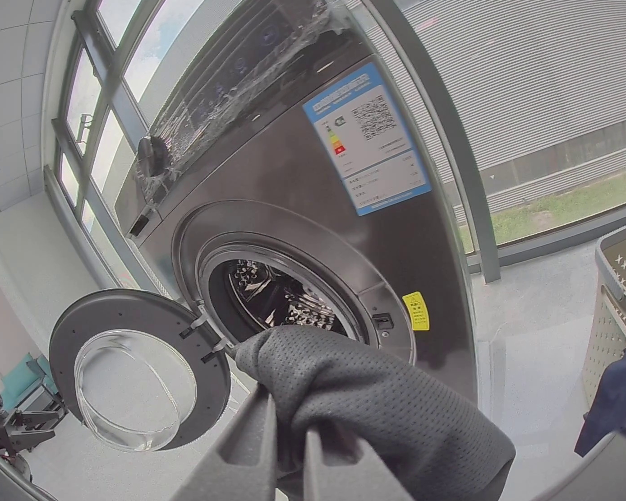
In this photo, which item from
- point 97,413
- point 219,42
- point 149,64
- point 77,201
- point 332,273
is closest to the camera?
point 219,42

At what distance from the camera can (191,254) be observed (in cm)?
38.9

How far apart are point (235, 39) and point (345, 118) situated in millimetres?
130

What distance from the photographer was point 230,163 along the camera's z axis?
0.241m

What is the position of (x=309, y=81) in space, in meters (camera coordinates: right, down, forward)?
(0.000, -0.141, 0.171)

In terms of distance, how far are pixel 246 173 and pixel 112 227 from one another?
305.3 cm

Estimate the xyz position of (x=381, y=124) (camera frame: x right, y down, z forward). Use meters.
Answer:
(0.056, -0.099, 0.171)

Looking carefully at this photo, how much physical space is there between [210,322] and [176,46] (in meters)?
1.458

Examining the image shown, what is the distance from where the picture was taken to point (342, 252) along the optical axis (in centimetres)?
25.3

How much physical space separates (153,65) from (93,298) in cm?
149.2

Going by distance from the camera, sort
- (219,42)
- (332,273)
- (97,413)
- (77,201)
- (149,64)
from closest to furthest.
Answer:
(219,42)
(332,273)
(97,413)
(149,64)
(77,201)

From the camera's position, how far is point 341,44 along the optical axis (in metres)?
0.148

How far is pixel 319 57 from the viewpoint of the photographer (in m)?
0.158

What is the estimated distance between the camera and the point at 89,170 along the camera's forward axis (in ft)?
6.126

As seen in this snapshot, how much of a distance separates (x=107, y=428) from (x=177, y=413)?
0.653 feet

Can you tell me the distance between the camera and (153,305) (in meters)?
0.410

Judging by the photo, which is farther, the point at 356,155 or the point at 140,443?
the point at 140,443

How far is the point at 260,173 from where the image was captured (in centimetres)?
23.5

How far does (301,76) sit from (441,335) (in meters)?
0.297

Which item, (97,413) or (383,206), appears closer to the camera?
(383,206)

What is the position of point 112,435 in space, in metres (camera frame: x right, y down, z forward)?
(-0.480, 0.466, 0.353)

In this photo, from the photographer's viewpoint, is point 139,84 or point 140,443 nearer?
point 140,443

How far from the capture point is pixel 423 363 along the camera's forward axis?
0.910 ft
